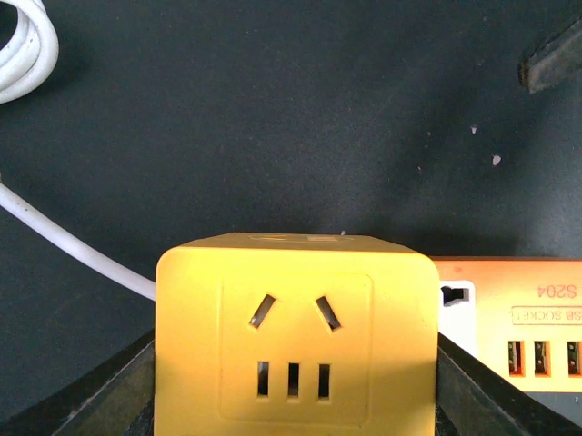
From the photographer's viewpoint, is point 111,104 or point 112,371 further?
point 111,104

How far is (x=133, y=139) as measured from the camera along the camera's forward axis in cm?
16.6

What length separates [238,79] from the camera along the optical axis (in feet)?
0.54

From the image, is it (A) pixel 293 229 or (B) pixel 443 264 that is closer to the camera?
(B) pixel 443 264

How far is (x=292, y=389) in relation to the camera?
72 millimetres

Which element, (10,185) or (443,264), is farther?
(10,185)

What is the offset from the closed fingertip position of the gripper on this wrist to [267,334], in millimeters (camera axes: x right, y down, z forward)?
(-5, -10, -25)

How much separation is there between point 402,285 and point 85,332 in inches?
6.08

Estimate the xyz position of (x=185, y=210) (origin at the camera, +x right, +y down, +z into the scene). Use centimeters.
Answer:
(-4.9, -0.5, 16.4)

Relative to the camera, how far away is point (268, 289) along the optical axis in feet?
0.23

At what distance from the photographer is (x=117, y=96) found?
16.6cm

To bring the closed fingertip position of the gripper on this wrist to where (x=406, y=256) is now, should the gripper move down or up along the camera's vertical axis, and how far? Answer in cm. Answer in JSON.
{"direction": "up", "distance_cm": 2.6}

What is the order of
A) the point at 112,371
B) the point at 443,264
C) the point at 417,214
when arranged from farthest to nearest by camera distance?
the point at 417,214 > the point at 443,264 > the point at 112,371

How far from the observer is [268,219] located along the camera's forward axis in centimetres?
16.3

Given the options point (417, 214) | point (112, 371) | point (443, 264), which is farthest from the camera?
point (417, 214)

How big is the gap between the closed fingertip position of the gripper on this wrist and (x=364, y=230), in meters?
0.08

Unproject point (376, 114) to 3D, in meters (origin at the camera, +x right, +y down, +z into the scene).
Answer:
(0.039, -0.049, 0.164)

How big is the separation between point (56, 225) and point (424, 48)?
183 mm

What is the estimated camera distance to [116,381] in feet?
0.20

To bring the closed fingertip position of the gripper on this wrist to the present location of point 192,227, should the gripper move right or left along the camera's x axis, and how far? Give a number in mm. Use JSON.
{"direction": "left", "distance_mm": 46}

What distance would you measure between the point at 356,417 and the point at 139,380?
0.134ft

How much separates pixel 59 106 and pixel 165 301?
14.5cm

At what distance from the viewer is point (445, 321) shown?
131 millimetres

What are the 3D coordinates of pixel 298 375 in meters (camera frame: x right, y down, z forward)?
(0.001, 0.031, 0.072)

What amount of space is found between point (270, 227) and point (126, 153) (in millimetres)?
76

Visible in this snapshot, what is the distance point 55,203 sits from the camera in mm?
165

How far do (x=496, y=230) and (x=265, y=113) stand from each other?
0.389 feet
